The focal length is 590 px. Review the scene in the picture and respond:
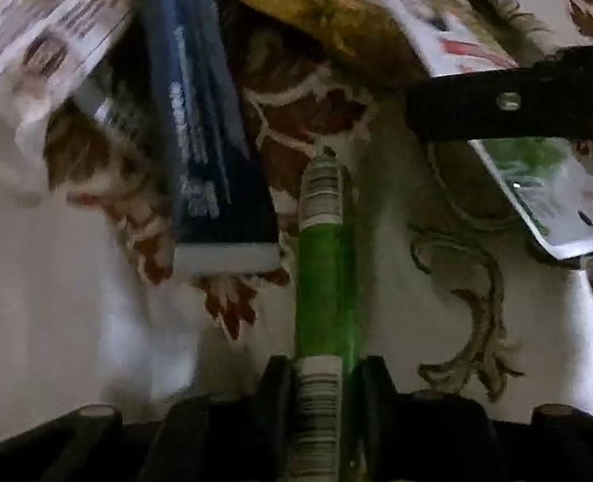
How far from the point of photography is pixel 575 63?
110 mm

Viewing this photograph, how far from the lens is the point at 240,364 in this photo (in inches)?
5.86

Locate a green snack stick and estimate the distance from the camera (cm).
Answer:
[328, 267], 15.0 cm

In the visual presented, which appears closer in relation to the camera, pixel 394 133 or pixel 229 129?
pixel 229 129

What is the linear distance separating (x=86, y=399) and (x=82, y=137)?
0.075 meters

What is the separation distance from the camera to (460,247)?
206 millimetres

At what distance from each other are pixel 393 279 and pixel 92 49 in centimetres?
12.2

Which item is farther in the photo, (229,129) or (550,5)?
(550,5)

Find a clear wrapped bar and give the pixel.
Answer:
(40, 45)

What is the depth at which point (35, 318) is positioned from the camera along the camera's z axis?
0.131 metres

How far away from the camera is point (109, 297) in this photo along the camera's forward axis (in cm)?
14.2

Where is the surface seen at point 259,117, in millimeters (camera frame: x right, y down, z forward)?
(-14, -45, 213)

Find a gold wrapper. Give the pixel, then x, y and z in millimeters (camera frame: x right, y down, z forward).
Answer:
[318,13], at (8, -93, 228)

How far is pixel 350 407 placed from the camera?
123 millimetres

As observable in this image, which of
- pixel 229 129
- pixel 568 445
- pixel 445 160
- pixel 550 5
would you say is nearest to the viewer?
pixel 568 445

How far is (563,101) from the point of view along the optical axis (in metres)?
0.119

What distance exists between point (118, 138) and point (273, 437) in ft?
0.341

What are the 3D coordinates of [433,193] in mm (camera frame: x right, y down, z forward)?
(51, -18, 218)

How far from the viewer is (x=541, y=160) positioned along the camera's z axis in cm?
17.1
